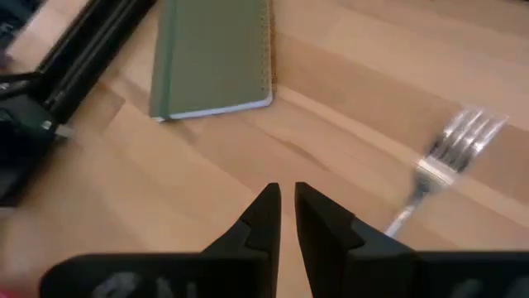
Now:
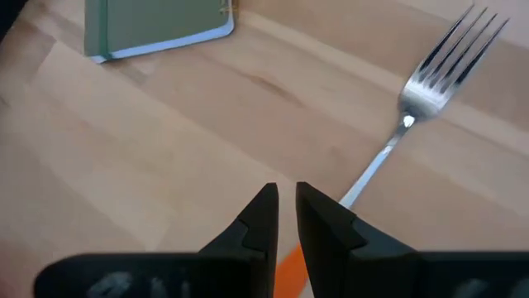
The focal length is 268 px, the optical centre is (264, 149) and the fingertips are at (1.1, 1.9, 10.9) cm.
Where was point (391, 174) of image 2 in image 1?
[407, 237]
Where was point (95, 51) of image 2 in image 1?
[157, 113]
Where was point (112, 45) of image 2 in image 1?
[172, 108]
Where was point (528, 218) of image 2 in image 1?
out of view
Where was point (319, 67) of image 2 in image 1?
[344, 138]
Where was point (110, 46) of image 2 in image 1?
[169, 110]
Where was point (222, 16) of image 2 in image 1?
[263, 92]
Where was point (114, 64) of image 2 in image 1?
[170, 124]
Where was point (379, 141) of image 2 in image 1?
[396, 206]
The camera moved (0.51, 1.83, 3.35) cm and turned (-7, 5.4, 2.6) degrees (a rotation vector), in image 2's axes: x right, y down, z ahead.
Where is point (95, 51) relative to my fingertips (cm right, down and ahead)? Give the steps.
Match in image 1: (157, 113)
Lens distortion: small
Corrected for the turn = (157, 113) rotated by (7, -5.4, -2.6) degrees = (121, 82)
Shift in y = 82 − 51 = 31 px
Pixels from centre = 82 − 149 = -67 px
Depth = (focal length × move down − pixels from centre × move ahead) ÷ shift = (268 × 1.83 − (-67) × 3.35) ÷ 31 = (490.44 − (-224.45)) ÷ 31 = 714.89 ÷ 31 = 23.1 cm
Right of the camera ≈ -14.8 cm
Down from the camera ≈ -8.5 cm
Offset = (right, down, depth) − fingertips = (-14.8, -8.5, 23.1) − (1.1, 1.9, 10.9) = (-15.9, -10.4, 12.2) cm
Between the fingers? no
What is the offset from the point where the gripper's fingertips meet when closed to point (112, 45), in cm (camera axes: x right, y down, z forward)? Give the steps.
Match in image 1: (172, 108)
Lens distortion: small
Corrected for the turn = (172, 108) rotated by (7, -5.4, -2.6) degrees = (137, 77)
Shift in y = 77 − 45 = 32 px
Pixels from centre = 77 − 149 = -72 px
Depth = (focal length × move down − pixels from centre × move ahead) ÷ shift = (268 × 1.83 − (-72) × 3.35) ÷ 32 = (490.44 − (-241.2)) ÷ 32 = 731.64 ÷ 32 = 22.9 cm
Right of the camera ≈ -13.2 cm
Down from the camera ≈ -9.0 cm
Offset = (right, down, depth) − fingertips = (-13.2, -9.0, 22.9) − (1.1, 1.9, 10.9) = (-14.3, -10.9, 12.0) cm
Between the fingers? no
